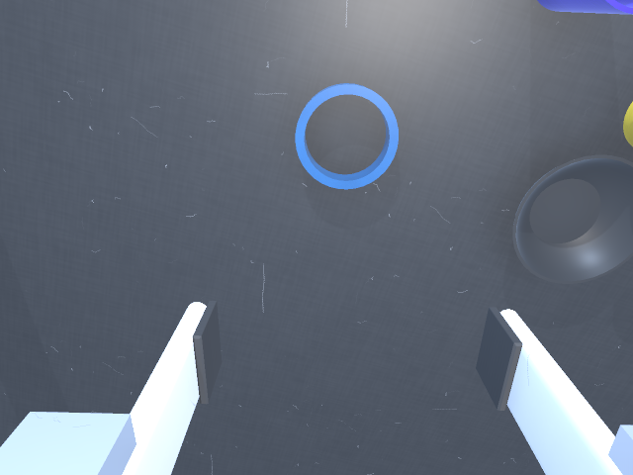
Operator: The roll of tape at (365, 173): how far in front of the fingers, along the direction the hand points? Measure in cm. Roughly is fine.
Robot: 29 centimeters
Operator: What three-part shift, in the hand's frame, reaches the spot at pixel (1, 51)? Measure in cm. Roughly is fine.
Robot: 29 centimeters left, 8 centimeters up, 31 centimeters forward
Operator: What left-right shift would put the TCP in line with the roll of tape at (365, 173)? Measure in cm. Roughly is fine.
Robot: 3 centimeters right
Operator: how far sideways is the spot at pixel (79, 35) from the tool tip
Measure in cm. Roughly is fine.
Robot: 22 centimeters left
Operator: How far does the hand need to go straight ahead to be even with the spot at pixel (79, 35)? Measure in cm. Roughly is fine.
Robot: 31 centimeters
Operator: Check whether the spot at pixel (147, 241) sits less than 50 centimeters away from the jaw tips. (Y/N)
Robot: Y
